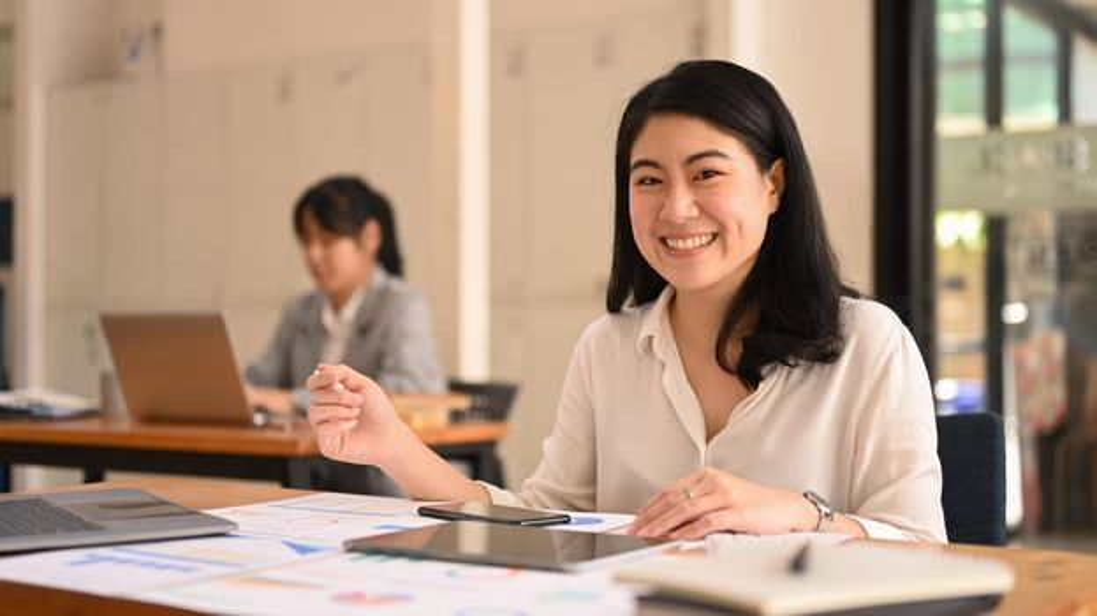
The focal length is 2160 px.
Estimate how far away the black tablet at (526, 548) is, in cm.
161.6
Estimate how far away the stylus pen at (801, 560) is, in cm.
140.9
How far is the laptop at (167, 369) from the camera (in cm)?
302.7
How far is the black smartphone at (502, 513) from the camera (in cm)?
180.5
